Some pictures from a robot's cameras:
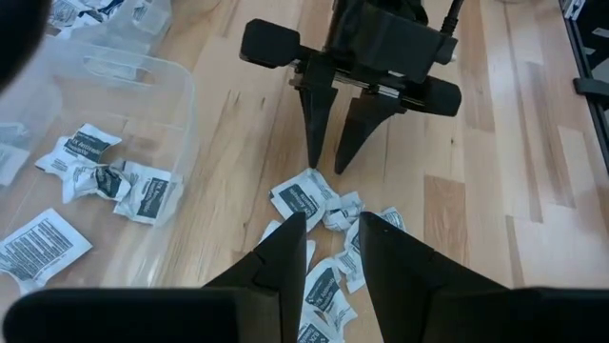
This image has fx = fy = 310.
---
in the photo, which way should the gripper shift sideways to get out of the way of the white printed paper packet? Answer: right
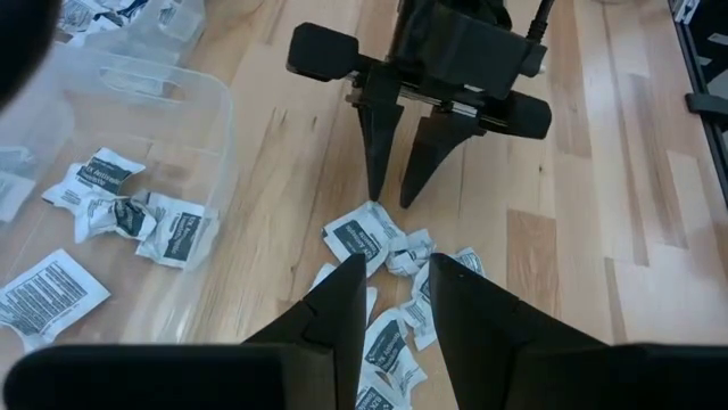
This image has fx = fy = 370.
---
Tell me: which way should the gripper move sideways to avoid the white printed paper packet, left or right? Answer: right
